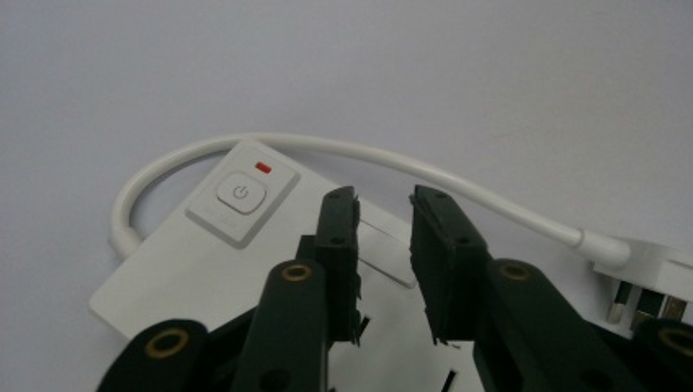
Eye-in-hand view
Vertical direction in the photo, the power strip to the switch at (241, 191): up.
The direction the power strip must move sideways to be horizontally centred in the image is right.
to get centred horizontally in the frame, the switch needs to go right.
